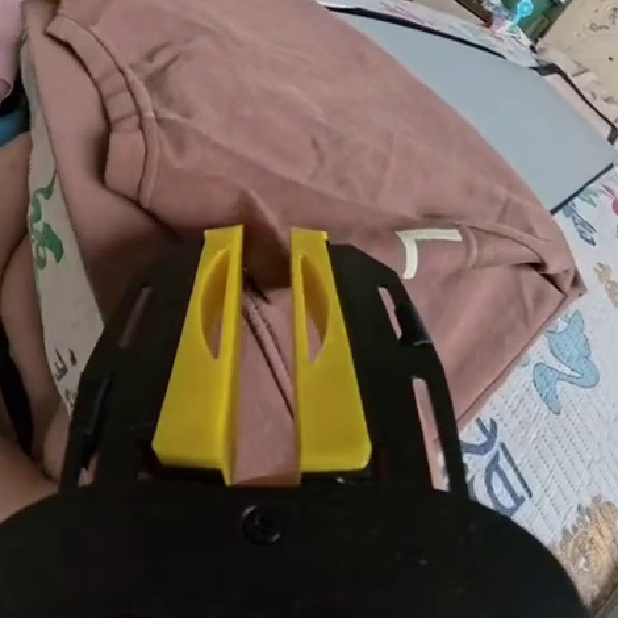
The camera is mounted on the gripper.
**Question:** Seen from the camera, which is farther off, the spot at pixel [429, 71] or the spot at pixel [546, 25]?
a) the spot at pixel [429, 71]
b) the spot at pixel [546, 25]
**Answer:** b) the spot at pixel [546, 25]

**Question:** Compute the depth difference, the spot at pixel [587, 90] minus the spot at pixel [530, 142].
a) 98.8 cm
b) 165.9 cm
**Answer:** a) 98.8 cm

**Question:** Compute the depth difference, the spot at pixel [480, 90] minus the spot at pixel [547, 397].
a) 24.9 cm
b) 35.3 cm
**Answer:** b) 35.3 cm

**Question:** How much distance separates the camera from the spot at pixel [552, 74]?
a) 160.8 cm
b) 234.3 cm
**Answer:** a) 160.8 cm

**Question:** What's the distance between the spot at pixel [546, 25] and the spot at pixel [429, 71]?
a) 427.9 cm
b) 259.2 cm
c) 706.4 cm
d) 157.0 cm
**Answer:** b) 259.2 cm

**Question:** What's the length of the vector from the spot at pixel [587, 90] to the spot at pixel [547, 397]?
a) 860.2 cm
b) 453.9 cm
c) 126.4 cm
d) 239.5 cm
**Answer:** d) 239.5 cm

